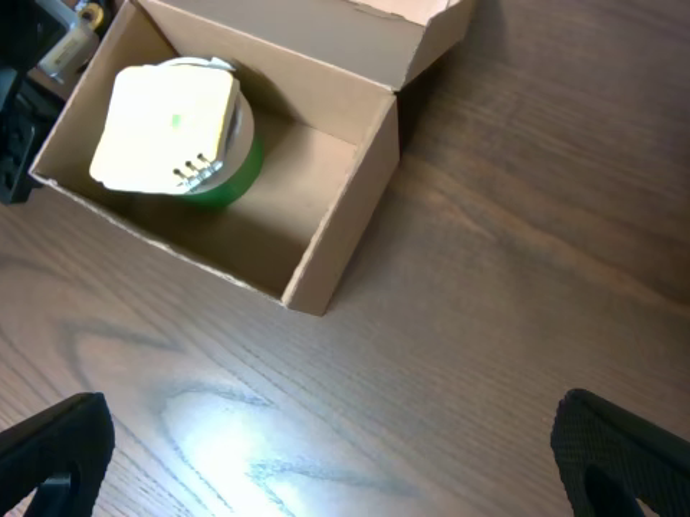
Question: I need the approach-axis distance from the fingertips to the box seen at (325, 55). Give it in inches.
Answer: 9 inches

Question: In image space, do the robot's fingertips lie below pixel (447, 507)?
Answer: no

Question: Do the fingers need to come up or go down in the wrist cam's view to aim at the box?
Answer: up

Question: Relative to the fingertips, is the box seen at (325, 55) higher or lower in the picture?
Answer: higher

